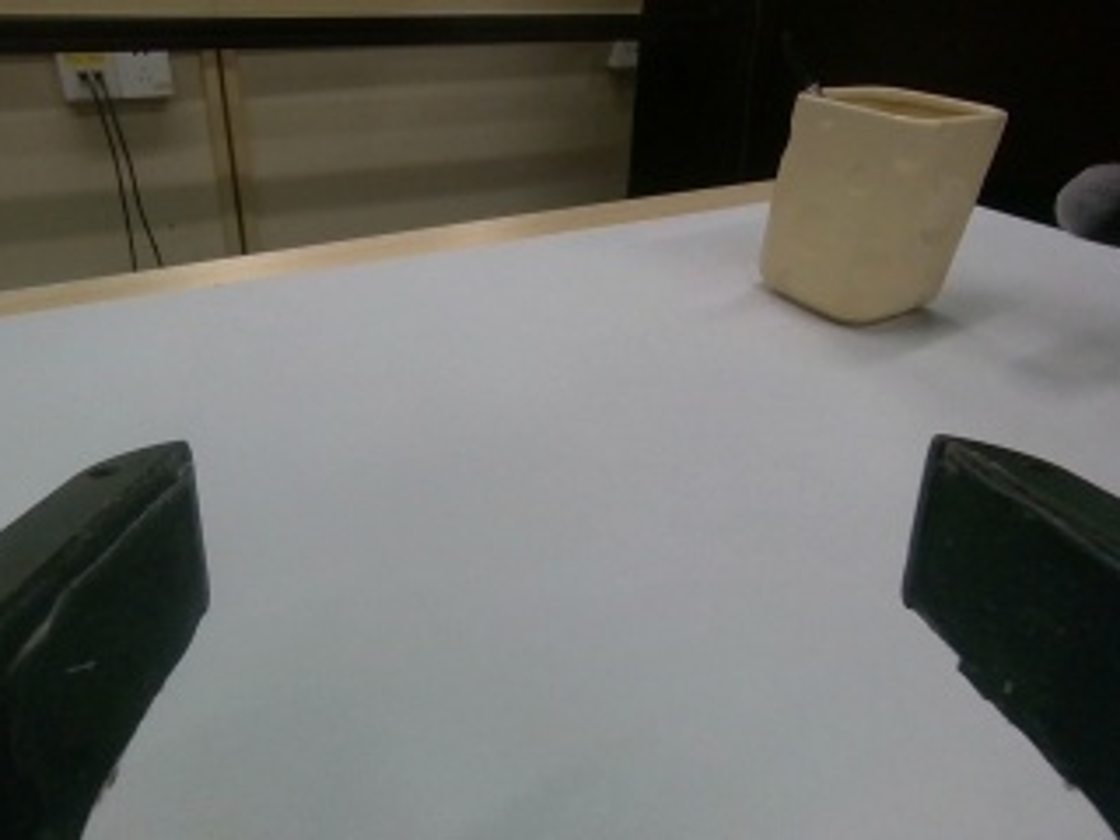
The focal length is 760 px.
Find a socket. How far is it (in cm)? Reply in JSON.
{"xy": [138, 71], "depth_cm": 125.7}
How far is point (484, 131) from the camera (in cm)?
165.2
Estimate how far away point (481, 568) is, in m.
0.24
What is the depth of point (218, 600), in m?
0.23
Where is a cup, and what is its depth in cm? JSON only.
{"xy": [890, 152], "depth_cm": 36.0}
